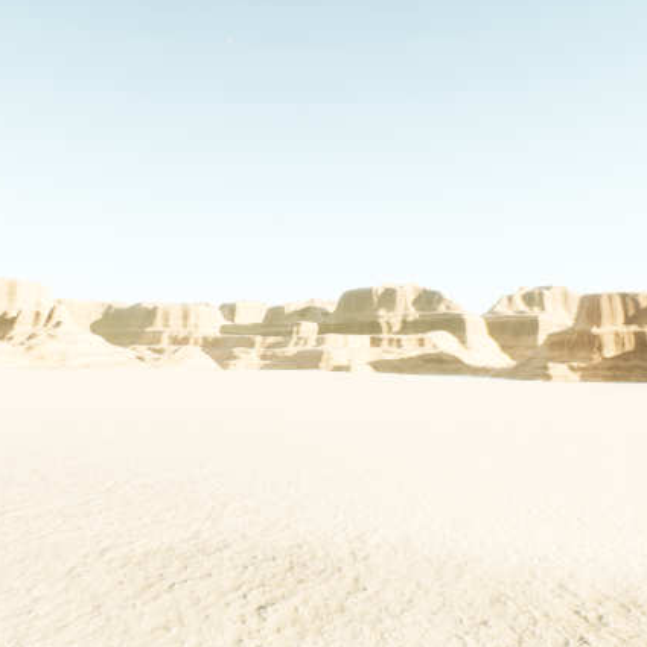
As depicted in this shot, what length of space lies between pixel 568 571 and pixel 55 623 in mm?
8785

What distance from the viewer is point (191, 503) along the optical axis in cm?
1233

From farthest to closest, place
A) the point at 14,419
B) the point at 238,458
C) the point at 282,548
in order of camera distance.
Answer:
the point at 14,419 → the point at 238,458 → the point at 282,548

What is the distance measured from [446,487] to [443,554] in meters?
5.31

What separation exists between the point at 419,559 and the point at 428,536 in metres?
1.34

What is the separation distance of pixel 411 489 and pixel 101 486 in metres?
9.00

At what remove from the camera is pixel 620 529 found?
1236cm

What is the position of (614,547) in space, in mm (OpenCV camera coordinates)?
(5913, 4670, 11139)

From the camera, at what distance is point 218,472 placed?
51.2 ft

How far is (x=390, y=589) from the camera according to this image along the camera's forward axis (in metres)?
8.42

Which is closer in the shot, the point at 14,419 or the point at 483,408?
the point at 14,419

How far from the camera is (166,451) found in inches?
730

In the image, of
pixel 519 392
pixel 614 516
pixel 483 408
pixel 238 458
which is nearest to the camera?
pixel 614 516

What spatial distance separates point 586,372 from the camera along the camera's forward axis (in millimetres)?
83746

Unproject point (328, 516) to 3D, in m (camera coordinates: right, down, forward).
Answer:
(0.02, 4.67, 11.92)

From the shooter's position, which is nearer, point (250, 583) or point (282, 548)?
point (250, 583)

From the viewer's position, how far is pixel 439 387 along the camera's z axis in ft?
215

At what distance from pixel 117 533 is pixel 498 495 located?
10.4 m

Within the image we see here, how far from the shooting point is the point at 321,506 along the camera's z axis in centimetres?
1273

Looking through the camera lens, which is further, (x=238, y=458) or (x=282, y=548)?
(x=238, y=458)

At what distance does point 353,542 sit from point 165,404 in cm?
2790

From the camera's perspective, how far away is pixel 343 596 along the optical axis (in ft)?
26.5

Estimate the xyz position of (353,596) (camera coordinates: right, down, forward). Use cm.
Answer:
(43, 442, 811)
